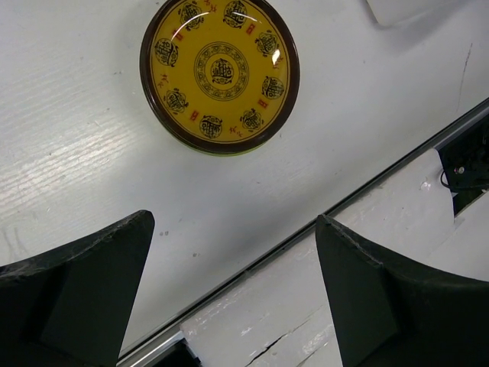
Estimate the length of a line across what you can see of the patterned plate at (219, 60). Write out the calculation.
True size ≈ 15.1 cm
Edges: (141, 77), (299, 77)
Size in the image = 299 - 141 = 158 px
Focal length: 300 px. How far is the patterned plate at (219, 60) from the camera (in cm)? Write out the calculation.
Depth = focal length · true size / size in the image = 300 · 15.1 / 158 = 28.7 cm
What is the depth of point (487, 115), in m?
0.438
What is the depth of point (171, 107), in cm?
26.8
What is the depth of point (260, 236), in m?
0.340
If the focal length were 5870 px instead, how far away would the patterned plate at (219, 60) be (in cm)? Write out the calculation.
Depth = focal length · true size / size in the image = 5870 · 15.1 / 158 = 561.0 cm
